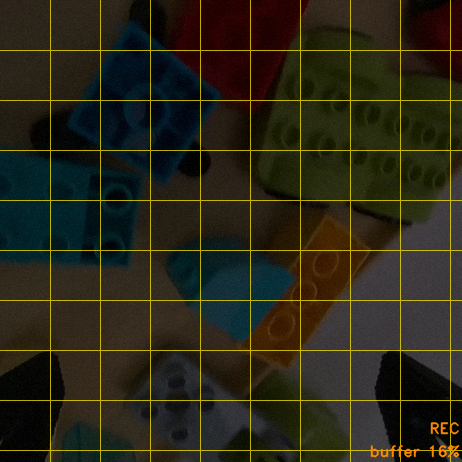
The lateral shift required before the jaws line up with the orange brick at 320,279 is 1.7 inches right.
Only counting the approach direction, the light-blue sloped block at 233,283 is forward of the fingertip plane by 1.7 inches.
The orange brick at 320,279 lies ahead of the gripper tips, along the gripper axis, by 2.7 inches.
